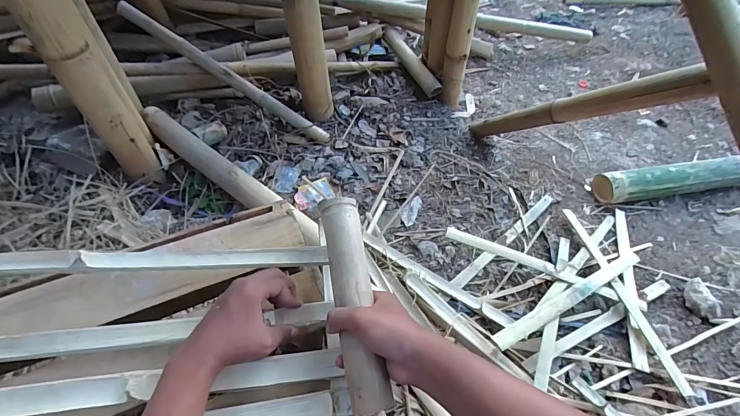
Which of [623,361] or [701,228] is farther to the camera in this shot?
[701,228]

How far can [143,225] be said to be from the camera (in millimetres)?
972

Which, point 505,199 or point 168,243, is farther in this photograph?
point 505,199

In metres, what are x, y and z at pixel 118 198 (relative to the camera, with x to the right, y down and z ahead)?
(-0.661, -0.025, 1.010)

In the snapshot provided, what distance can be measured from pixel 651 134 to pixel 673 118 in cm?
16.2

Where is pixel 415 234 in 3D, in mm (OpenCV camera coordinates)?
(124, 72, 1038)

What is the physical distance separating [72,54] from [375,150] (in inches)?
30.88

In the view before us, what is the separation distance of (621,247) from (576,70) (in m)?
0.907

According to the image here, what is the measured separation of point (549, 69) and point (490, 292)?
1.141m

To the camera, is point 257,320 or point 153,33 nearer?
point 257,320

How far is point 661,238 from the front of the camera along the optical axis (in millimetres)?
1062

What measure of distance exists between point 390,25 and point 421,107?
44.2 cm

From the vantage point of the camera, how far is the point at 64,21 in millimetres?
784

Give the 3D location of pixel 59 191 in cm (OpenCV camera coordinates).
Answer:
(-85.6, -4.4, 105.6)

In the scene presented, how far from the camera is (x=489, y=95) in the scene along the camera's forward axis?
1.487 metres

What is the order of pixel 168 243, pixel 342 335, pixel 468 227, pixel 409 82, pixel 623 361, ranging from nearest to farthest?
pixel 342 335
pixel 168 243
pixel 623 361
pixel 468 227
pixel 409 82

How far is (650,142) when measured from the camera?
4.316ft

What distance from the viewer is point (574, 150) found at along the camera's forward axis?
127.9cm

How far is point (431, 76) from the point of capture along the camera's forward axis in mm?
1343

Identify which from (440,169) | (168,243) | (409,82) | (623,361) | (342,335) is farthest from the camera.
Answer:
(409,82)

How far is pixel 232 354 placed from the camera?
41.3 cm

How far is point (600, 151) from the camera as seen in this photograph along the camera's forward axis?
1.274 metres

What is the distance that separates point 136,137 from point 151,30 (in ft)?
1.222
